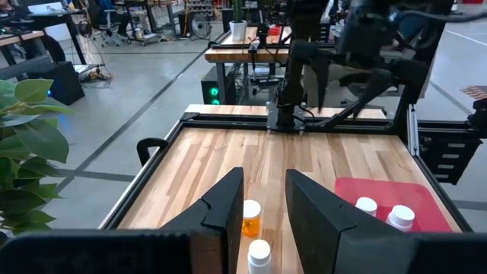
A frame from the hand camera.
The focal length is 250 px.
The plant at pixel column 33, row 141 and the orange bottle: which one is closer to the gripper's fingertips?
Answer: the plant
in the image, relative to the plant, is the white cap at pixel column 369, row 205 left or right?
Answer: right
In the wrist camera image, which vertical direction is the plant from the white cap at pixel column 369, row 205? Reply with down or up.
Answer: up
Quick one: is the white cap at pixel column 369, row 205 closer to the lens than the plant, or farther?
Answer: farther
